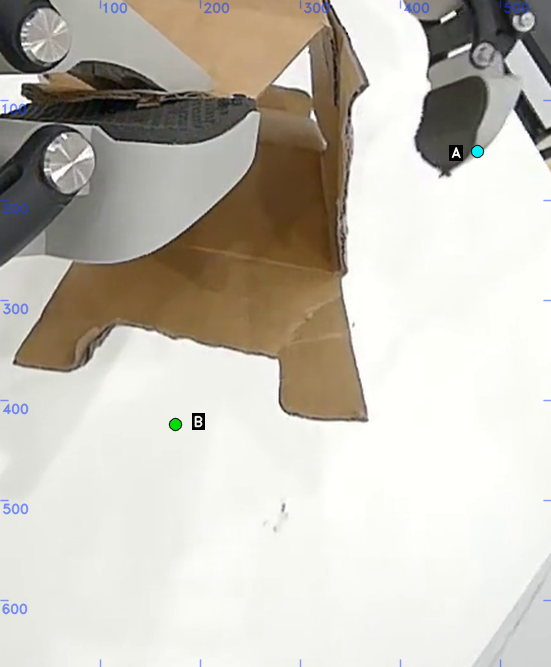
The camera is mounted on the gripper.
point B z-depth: 331mm
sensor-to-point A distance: 245mm
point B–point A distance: 198mm
